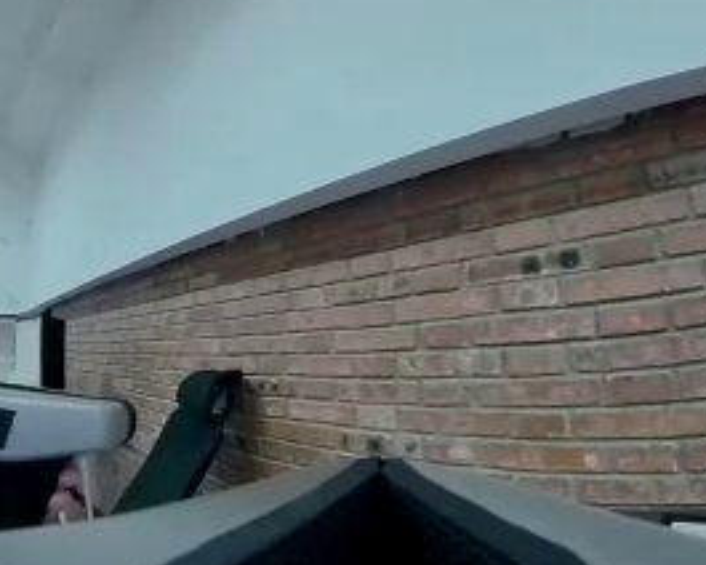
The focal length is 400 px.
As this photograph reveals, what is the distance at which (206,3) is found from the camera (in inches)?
55.94

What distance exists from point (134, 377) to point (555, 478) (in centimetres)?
179.3

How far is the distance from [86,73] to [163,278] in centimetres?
215.8

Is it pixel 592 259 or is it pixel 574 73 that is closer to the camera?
pixel 574 73

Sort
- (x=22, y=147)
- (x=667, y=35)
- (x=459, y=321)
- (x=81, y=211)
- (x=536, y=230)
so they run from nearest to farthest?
(x=667, y=35), (x=536, y=230), (x=459, y=321), (x=81, y=211), (x=22, y=147)

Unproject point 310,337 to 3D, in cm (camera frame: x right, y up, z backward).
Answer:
(-11.1, -14.1, -103.3)

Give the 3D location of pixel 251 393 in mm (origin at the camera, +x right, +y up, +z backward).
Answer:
(-304, -331, -1174)

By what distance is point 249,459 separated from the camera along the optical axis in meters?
1.159

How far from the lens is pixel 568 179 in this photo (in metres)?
0.653

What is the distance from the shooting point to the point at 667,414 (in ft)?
1.704

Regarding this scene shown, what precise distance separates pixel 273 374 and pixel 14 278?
3.580 metres

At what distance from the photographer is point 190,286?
1.460m

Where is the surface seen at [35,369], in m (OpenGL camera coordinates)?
(-1.346, -0.375, -1.469)

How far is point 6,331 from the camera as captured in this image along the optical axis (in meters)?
1.567

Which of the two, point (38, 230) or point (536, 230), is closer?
point (536, 230)

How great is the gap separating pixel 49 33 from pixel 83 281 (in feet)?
5.725

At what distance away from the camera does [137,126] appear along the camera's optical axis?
1708mm

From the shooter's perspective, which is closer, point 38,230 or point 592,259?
point 592,259

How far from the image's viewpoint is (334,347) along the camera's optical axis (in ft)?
3.207

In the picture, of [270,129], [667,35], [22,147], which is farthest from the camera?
[22,147]

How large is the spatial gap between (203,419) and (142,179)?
1.052 meters

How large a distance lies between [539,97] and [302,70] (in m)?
0.631

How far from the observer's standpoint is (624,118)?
58.9 cm
